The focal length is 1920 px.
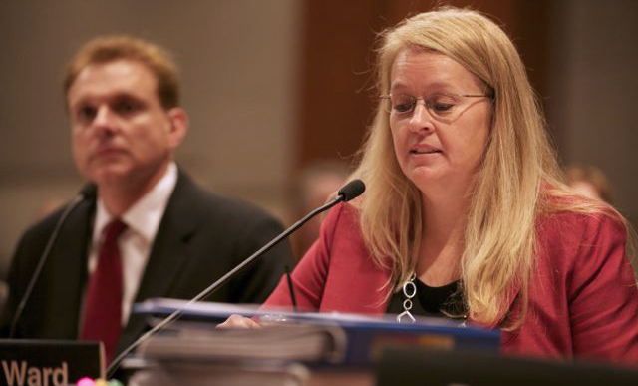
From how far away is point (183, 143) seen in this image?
1476 cm

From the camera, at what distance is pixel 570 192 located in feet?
15.2

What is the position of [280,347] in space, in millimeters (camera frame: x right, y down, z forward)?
(-54, 216, 2687)

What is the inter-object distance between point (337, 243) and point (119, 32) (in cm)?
1044

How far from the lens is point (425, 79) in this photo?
14.9ft

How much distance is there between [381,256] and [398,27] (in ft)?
1.93

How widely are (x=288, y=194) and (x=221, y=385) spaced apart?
36.9ft

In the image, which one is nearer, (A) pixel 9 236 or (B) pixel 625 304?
(B) pixel 625 304

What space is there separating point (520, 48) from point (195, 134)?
437cm

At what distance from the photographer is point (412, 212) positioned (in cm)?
499

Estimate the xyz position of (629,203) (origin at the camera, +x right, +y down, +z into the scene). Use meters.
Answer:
(1.78, 0.06, 11.04)

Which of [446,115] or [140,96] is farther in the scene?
[140,96]

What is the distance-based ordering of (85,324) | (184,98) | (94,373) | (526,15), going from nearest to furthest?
1. (94,373)
2. (85,324)
3. (526,15)
4. (184,98)

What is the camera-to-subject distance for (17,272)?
7.17 m

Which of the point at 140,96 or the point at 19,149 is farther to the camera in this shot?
the point at 19,149

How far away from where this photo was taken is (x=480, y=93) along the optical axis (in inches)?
181

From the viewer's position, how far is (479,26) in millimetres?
4660

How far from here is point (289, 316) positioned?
3.17m

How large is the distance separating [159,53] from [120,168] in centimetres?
69

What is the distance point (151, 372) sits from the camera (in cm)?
280

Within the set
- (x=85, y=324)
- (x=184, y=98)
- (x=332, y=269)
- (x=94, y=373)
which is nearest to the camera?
(x=94, y=373)

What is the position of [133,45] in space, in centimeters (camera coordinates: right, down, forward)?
(-70, -56, 728)

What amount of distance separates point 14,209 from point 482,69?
11939 millimetres
